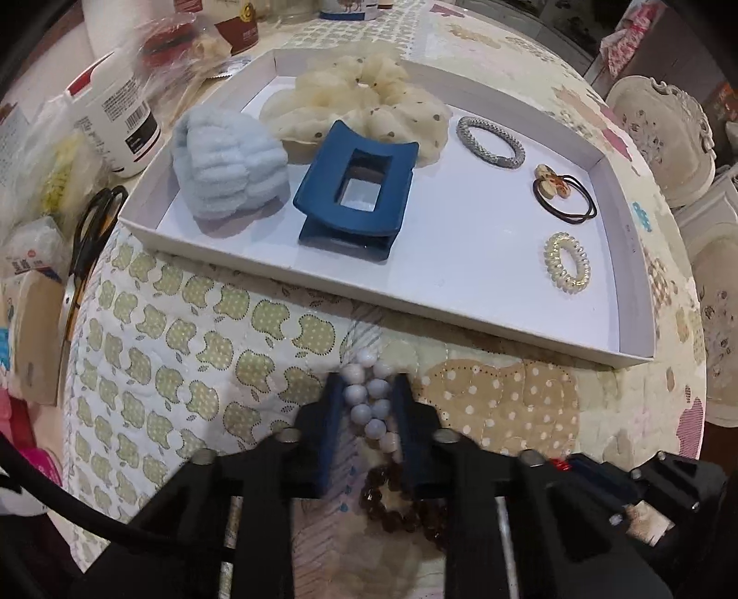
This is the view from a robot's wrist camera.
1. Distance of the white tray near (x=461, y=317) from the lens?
11.1 centimeters
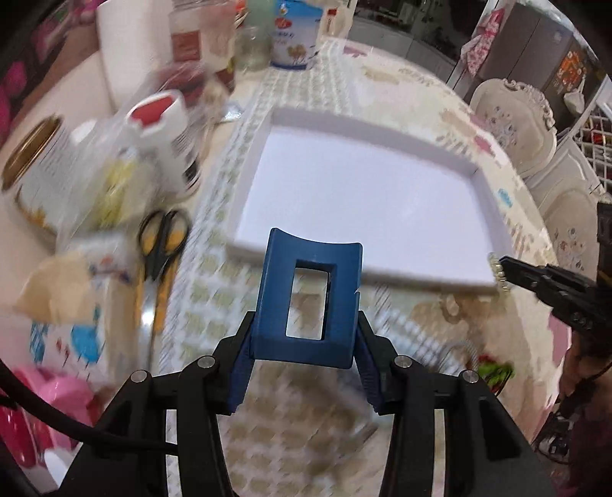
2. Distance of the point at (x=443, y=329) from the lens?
20.2 centimeters
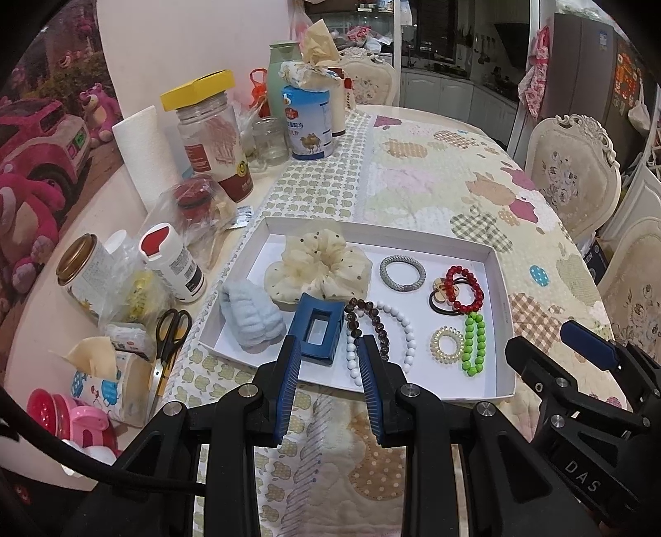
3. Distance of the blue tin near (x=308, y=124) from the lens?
46.2 centimeters
